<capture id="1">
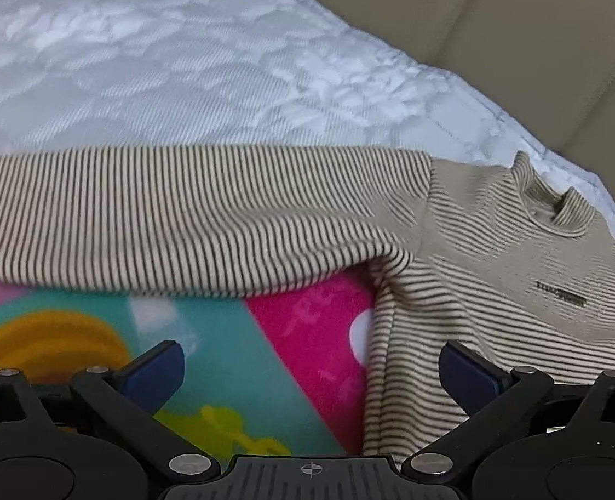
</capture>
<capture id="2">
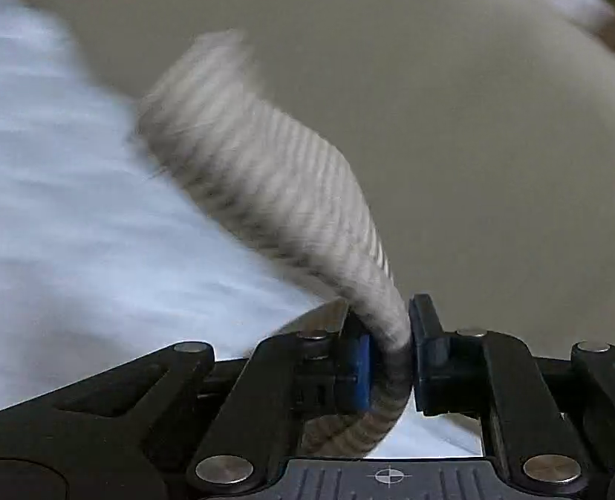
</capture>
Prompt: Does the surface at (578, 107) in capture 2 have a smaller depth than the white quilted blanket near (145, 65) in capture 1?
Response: No.

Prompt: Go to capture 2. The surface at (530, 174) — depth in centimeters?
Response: 40.3cm.

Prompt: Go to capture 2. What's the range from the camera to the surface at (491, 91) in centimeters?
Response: 40.1cm.

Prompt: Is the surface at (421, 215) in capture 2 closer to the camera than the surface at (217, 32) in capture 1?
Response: No.

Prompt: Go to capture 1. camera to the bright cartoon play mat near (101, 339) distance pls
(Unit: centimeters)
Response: 15.7cm.

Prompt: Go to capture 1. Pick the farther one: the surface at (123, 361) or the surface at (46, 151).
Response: The surface at (46, 151).

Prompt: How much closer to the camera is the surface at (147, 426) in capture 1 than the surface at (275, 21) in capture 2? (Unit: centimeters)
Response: 38.8cm.

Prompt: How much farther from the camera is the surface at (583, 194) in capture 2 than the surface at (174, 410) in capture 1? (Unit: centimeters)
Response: 23.7cm.

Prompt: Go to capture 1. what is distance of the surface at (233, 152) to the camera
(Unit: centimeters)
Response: 22.8cm.

